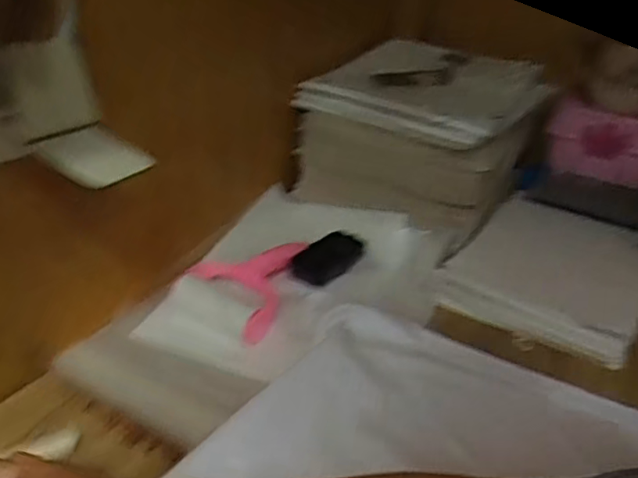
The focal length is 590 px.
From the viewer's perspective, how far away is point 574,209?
89.4 cm

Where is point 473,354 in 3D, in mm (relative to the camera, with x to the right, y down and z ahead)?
(167, 125, 634)

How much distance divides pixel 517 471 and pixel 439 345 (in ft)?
0.481

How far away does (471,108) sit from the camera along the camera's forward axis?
2.761 feet

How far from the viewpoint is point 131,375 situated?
0.576 metres

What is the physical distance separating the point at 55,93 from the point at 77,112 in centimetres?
2.0

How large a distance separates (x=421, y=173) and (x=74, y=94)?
0.447 m

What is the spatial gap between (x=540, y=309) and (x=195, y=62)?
1.796 feet

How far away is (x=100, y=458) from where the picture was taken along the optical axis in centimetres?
48.7

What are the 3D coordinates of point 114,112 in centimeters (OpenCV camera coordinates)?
(-35.6, -22.1, 102.2)

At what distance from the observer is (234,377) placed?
1.906ft

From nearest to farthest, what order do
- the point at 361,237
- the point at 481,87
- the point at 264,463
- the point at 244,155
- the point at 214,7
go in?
the point at 264,463 → the point at 214,7 → the point at 361,237 → the point at 481,87 → the point at 244,155

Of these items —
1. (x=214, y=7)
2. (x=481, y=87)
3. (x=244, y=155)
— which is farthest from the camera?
(x=244, y=155)

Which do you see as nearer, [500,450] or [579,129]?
[500,450]

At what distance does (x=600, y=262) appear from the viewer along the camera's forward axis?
2.648ft

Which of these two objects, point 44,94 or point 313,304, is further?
point 313,304

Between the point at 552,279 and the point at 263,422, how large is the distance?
437 millimetres

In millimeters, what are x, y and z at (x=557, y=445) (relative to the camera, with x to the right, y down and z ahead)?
(224, 194, 552)

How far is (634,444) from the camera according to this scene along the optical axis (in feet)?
1.790

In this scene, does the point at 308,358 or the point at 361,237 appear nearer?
the point at 308,358

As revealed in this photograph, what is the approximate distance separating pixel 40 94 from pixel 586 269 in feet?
2.288

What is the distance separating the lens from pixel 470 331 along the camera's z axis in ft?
2.218

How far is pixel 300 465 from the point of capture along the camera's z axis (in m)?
0.512
